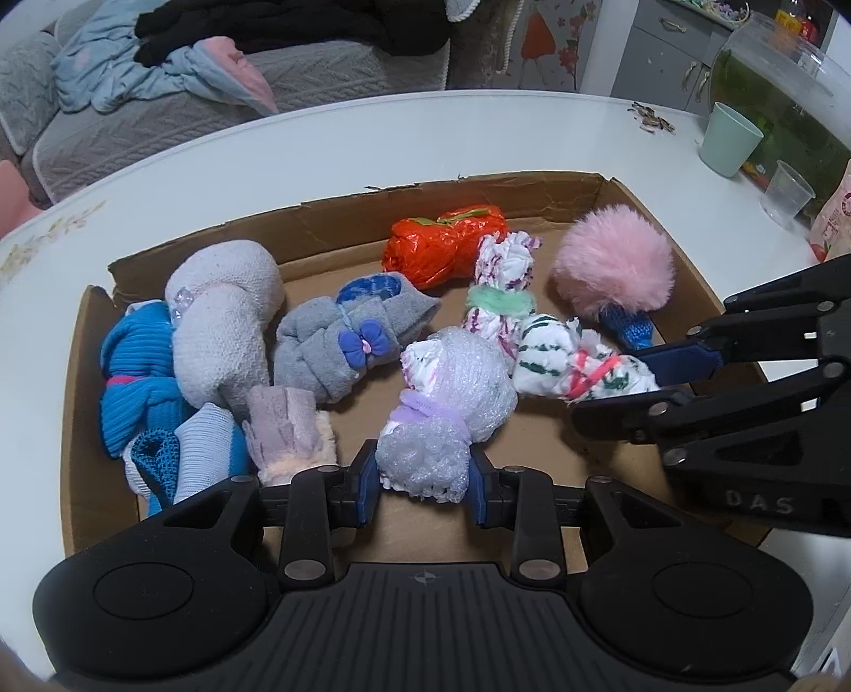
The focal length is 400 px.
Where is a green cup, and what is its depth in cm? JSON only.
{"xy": [731, 138], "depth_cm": 30.2}
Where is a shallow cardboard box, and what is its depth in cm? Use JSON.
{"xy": [323, 244], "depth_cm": 20.0}
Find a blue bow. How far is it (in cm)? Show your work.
Location: (370, 342)
Opposite edges: (343, 353), (384, 333)
Size in the image = √((384 − 343)² + (353 − 333)²) = 46 px
True size ≈ 1.8 cm
Depth = focal length × true size / size in the image = 400 × 1.8 / 46 = 15.7 cm
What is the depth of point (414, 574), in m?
0.061
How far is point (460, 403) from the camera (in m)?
0.133
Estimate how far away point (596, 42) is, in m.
1.011
